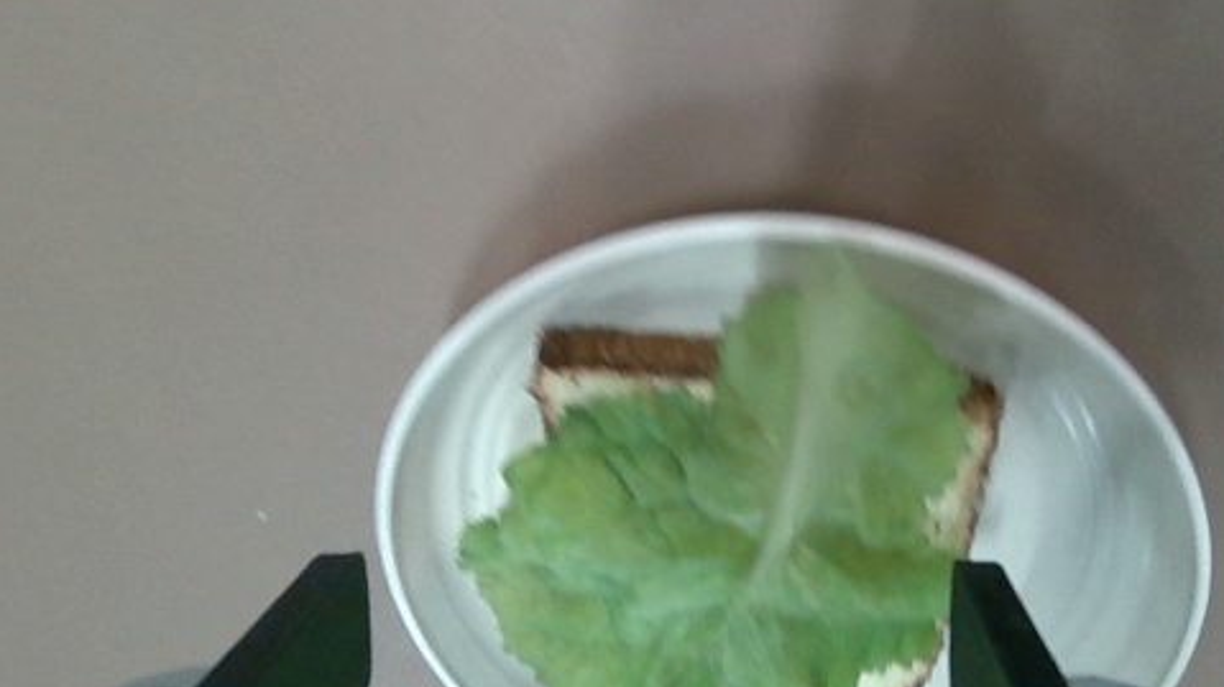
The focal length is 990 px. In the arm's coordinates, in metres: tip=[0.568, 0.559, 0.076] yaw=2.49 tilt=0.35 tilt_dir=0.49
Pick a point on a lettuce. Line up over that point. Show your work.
Lettuce: pixel (696, 568)
Spot straight below the gripper: (719, 399)
Gap right in the picture ≈ -0.002 m
Gap up in the picture ≈ -0.028 m
Picture right, in the arm's axes = (cos(yaw), sin(yaw)) = (cos(2.49), sin(2.49)) = (-0.795, 0.606)
Picture up, in the arm's axes = (-sin(yaw), cos(yaw)) = (-0.606, -0.795)
Move = gap right × picture right + gap up × picture up = -0.002 × (-0.795, 0.606) + (-0.028) × (-0.606, -0.795) = (0.019, 0.021) m
New position = tip + move = (0.568, 0.559) + (0.019, 0.021) = (0.587, 0.580) m
Length of the move = √(0.019² + 0.021²) = 0.028 m
Lined up to begin with (within 0.02 m)? 0.028 ≥ 0.02, so no
